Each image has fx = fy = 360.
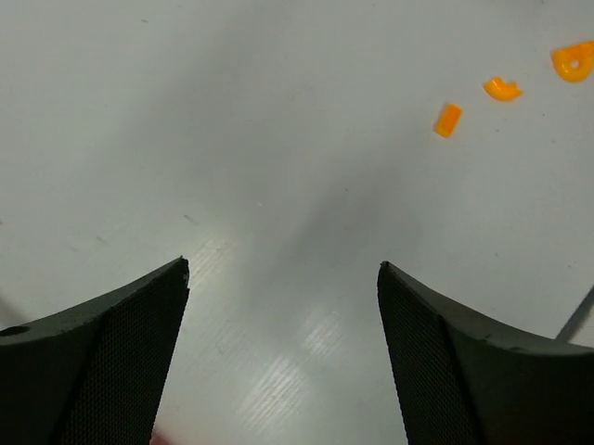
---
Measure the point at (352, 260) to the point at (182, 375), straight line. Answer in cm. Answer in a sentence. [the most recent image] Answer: The real-world distance between the point at (352, 260) and the point at (182, 375) is approximately 20.4 cm.
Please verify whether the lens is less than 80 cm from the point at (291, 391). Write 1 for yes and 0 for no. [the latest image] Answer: 1
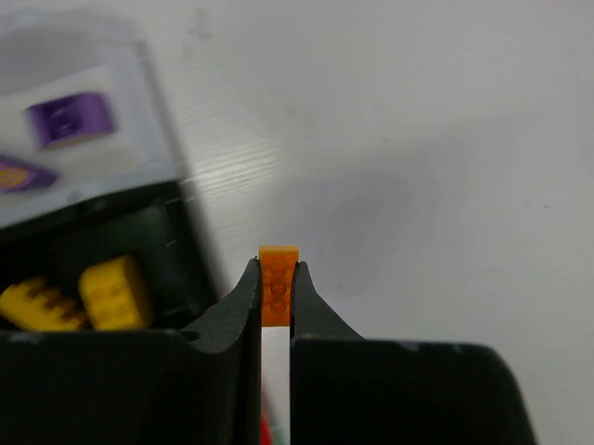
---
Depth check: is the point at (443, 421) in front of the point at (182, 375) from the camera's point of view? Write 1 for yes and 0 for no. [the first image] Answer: 1
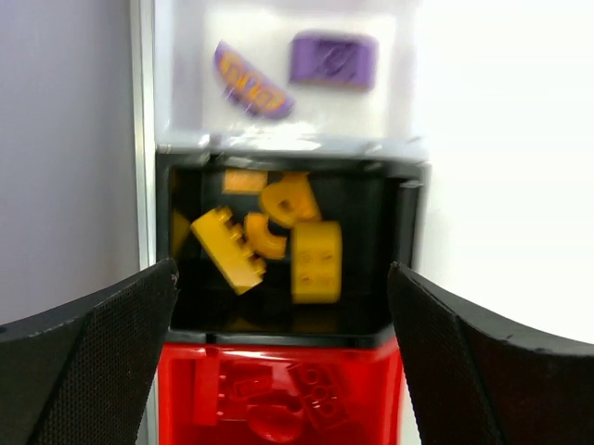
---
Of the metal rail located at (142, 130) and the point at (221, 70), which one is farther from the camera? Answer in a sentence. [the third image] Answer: Seen from the camera, of the point at (221, 70) and the metal rail located at (142, 130) the further one is the metal rail located at (142, 130).
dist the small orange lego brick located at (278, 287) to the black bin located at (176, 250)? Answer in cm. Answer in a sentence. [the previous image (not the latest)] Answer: A straight line from the small orange lego brick located at (278, 287) to the black bin located at (176, 250) would be 19.1 cm long.
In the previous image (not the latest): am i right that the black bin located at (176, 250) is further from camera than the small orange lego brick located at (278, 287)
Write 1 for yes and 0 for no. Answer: 1
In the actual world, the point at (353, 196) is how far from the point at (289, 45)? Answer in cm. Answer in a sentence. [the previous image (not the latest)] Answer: The point at (289, 45) lies at a distance from the point at (353, 196) of about 14.0 cm.
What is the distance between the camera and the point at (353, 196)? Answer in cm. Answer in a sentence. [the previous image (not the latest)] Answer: Seen from the camera, the point at (353, 196) lies at a depth of 32.5 cm.
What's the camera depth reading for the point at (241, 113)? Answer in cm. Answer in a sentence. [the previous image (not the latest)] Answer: Measured from the camera, the point at (241, 113) is 31.2 cm away.
